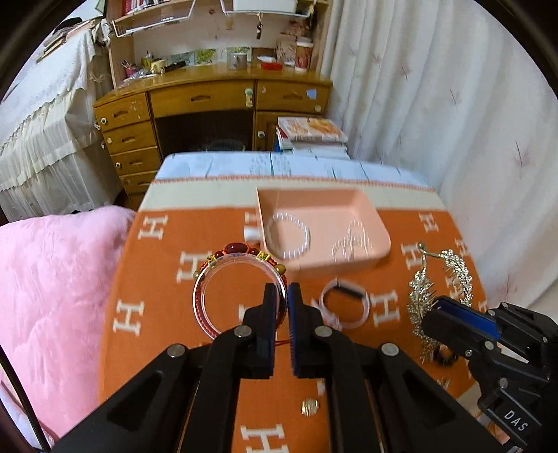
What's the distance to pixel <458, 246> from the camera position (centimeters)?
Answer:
The camera is 34 centimeters from pixel <458, 246>.
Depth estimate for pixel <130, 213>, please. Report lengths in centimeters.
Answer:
About 52 centimeters from the camera.
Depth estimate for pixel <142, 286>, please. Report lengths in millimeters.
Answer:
Somewhere near 247 millimeters.
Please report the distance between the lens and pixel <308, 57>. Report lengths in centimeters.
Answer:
80 centimeters or so.
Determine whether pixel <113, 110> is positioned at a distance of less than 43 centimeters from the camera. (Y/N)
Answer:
N
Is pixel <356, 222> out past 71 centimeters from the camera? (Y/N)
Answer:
N
